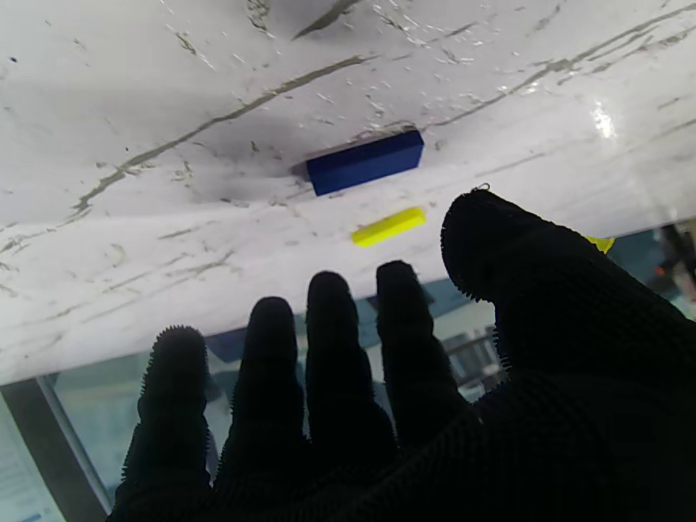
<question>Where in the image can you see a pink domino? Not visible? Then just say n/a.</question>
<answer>n/a</answer>
<question>Check whether the camera can see a blue domino. Write 1 for yes and 0 for no.</question>
<answer>1</answer>
